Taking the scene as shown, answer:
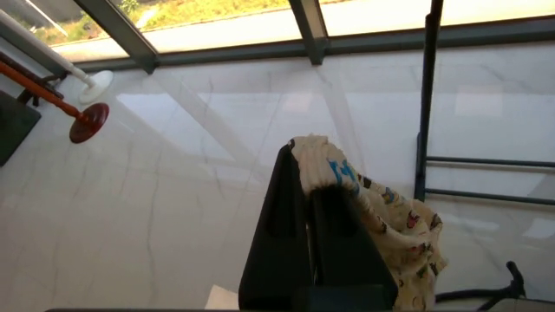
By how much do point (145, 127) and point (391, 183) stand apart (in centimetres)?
92.2

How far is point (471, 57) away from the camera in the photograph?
0.736 meters

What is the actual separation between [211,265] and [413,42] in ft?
2.721

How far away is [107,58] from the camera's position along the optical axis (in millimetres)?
1479

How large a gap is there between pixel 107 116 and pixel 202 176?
0.690 m

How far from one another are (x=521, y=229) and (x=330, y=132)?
46.5 cm

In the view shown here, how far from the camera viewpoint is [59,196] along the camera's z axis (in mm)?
1113

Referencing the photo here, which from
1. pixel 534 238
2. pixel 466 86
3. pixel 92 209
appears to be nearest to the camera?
pixel 534 238

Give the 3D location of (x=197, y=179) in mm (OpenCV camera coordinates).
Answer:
(-247, 74, 885)

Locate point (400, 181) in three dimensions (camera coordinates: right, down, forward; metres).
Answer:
(0.296, 0.061, 0.674)

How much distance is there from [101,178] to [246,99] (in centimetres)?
63.0

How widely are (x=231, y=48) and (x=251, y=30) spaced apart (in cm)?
11.1

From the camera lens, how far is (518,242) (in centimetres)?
51.9

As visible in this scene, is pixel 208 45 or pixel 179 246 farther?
pixel 208 45

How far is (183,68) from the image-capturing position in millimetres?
1201

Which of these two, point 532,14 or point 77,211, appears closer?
point 532,14

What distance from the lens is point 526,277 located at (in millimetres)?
495

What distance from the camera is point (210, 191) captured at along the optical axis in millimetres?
844

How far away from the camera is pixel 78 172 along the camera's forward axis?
1.140m

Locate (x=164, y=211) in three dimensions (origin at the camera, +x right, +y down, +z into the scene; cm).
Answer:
(-34.8, 17.1, 87.7)

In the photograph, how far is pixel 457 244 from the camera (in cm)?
55.2

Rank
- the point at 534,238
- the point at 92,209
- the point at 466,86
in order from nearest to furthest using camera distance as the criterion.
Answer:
the point at 534,238 < the point at 466,86 < the point at 92,209

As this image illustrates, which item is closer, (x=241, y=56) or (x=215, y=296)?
(x=215, y=296)
